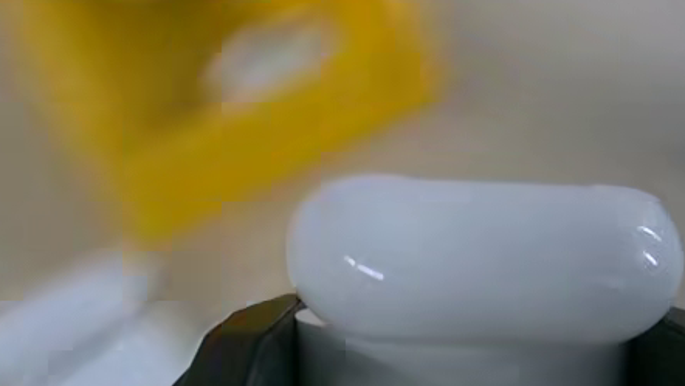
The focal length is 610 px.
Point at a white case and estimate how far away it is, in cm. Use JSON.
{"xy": [482, 309], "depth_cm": 7.9}
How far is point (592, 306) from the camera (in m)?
0.079
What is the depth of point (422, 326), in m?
0.080
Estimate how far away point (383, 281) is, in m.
0.077
